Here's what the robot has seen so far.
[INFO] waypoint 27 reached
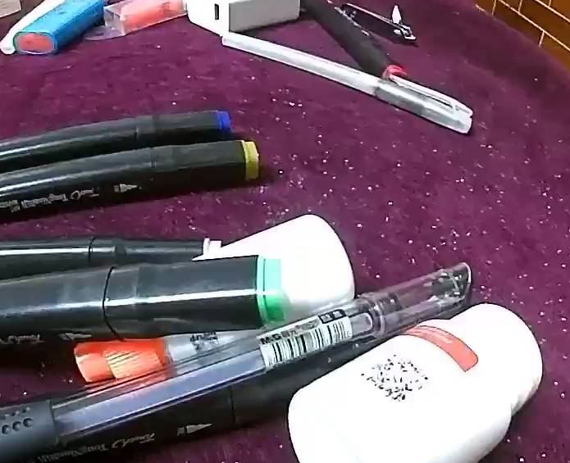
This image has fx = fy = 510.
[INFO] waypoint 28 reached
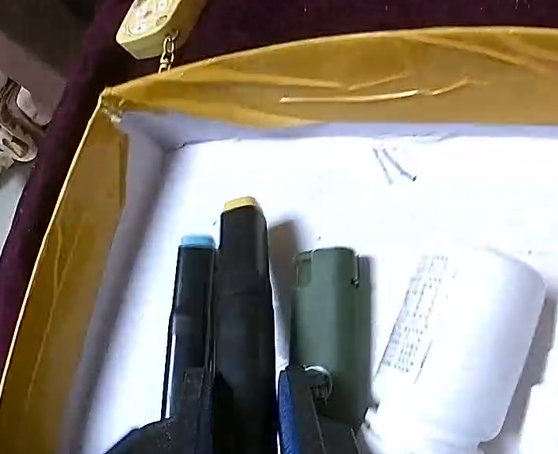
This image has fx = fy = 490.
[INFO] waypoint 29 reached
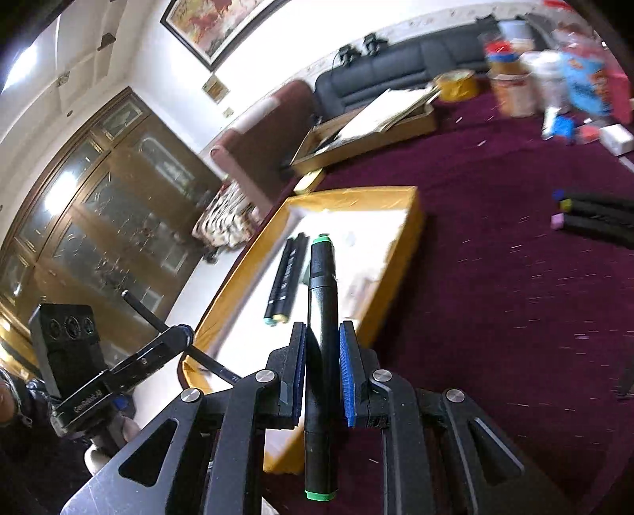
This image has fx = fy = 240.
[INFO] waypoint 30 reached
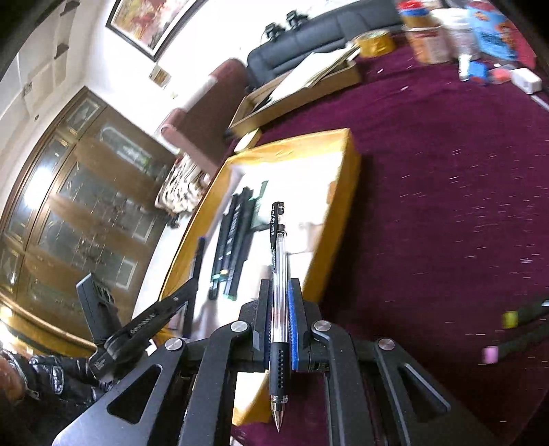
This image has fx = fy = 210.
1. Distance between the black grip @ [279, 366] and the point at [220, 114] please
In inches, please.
Around 63.2in
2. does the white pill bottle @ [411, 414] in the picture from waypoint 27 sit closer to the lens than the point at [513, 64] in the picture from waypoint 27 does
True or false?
True
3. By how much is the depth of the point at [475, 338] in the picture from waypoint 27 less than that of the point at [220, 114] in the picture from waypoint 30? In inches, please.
48.5in
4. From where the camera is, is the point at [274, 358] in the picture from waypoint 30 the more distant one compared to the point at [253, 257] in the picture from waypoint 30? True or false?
False
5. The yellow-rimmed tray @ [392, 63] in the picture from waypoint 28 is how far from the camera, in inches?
Around 5.1in
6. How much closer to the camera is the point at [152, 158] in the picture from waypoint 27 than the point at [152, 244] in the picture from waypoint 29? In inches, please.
94.4in
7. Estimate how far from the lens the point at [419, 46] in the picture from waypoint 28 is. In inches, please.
Around 4.8in
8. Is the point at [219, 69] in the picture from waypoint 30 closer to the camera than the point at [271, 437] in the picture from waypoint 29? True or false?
False
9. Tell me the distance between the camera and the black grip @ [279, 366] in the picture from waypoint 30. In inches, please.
Around 3.2in
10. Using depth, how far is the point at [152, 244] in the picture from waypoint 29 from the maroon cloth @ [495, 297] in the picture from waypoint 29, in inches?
Around 130.3in
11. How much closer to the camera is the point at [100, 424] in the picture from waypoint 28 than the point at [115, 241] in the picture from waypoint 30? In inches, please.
86.6in
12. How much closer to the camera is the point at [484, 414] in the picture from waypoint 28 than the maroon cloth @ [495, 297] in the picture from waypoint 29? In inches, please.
3.1in
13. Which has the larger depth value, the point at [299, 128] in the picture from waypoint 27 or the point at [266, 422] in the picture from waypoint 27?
The point at [299, 128] in the picture from waypoint 27
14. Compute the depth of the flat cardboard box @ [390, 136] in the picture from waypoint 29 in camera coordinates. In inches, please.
Around 14.9in
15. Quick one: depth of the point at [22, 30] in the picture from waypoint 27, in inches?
Around 10.7in
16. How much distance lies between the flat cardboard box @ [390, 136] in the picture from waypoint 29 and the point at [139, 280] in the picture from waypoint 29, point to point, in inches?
Around 124.5in
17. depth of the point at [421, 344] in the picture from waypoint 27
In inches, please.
Around 3.9in
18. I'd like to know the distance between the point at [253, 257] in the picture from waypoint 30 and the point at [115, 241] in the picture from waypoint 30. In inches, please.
Around 121.8in
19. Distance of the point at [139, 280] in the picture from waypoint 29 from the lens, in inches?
Around 96.4in
